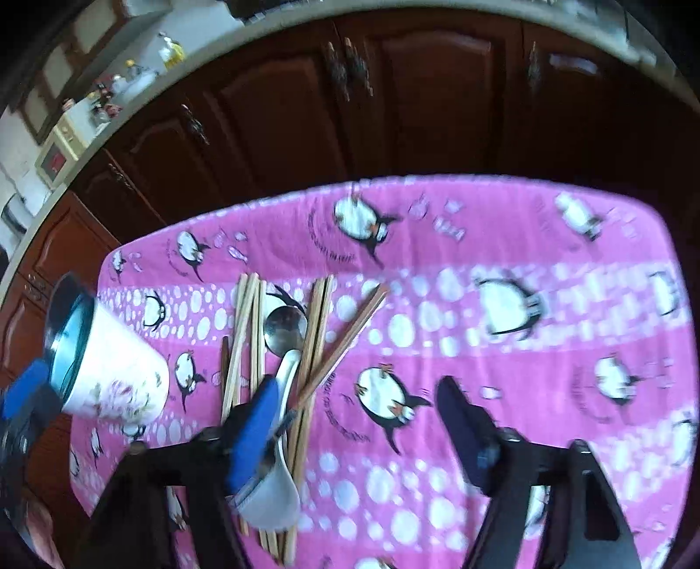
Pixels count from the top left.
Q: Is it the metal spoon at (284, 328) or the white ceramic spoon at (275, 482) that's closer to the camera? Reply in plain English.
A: Looking at the metal spoon at (284, 328) and the white ceramic spoon at (275, 482), the camera sits closer to the white ceramic spoon.
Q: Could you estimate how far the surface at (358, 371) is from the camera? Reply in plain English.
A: The distance between the lens and the surface at (358, 371) is 19.1 cm.
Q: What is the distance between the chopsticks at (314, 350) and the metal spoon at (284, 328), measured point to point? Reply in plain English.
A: Between the chopsticks at (314, 350) and the metal spoon at (284, 328), the distance is 3.4 cm.
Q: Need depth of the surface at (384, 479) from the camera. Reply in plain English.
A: From where the picture was taken, the surface at (384, 479) is about 15.0 cm away.
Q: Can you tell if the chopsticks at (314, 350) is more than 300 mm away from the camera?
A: No.
